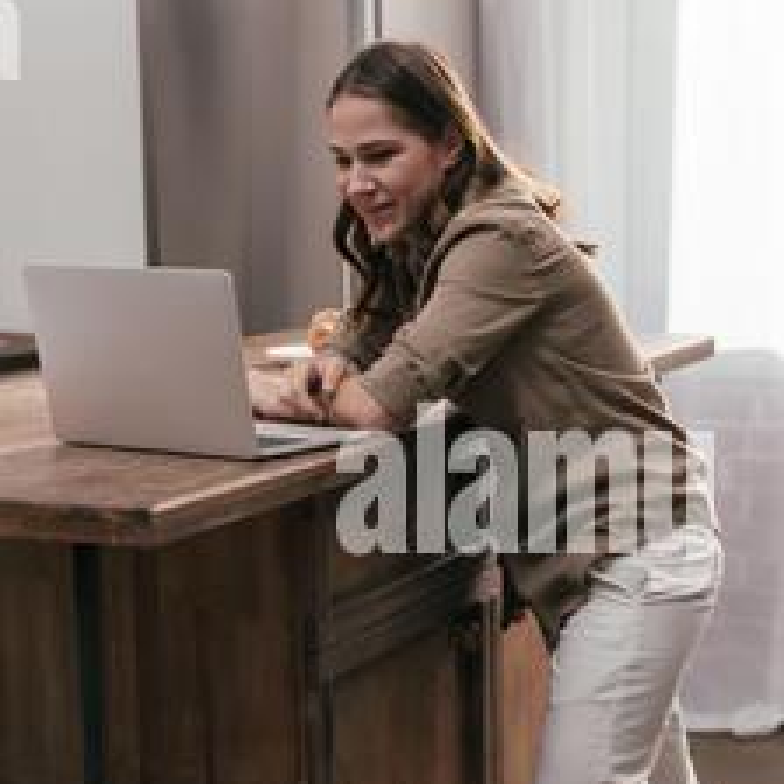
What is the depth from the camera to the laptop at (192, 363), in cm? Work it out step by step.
Opposite edges: (52, 432), (346, 438)
True size parallel to the image plane ~ 29.1 cm
Size in the image = sqrt((346 - 52)**2 + (438 - 432)**2) = 294 px
Focal length ~ 2070 px
Depth = focal length * true size / size in the image = 2070 * 29.1 / 294 = 204.9 cm
